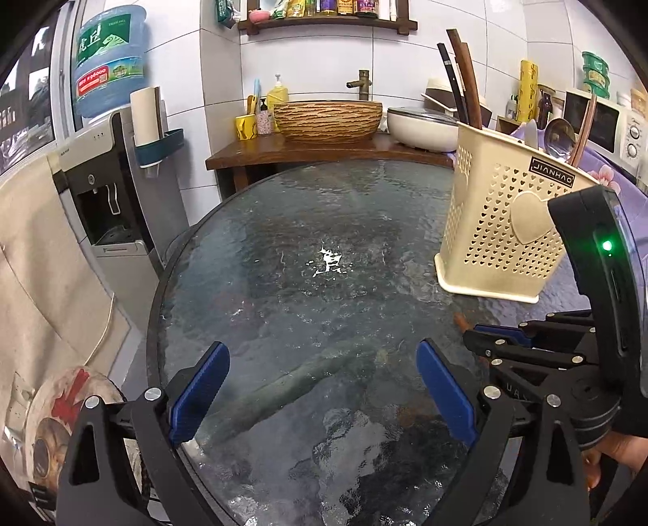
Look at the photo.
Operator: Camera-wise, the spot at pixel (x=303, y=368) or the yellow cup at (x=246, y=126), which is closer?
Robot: It's the spot at pixel (x=303, y=368).
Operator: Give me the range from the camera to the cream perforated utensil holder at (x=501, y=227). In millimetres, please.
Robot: It's 168 millimetres away.
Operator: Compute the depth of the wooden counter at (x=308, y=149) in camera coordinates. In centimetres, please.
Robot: Roughly 68 centimetres.
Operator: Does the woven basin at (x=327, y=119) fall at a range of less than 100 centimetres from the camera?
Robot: yes
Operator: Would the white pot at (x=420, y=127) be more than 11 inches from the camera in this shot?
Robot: yes
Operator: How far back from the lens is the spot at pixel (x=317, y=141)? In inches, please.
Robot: That's 28 inches.
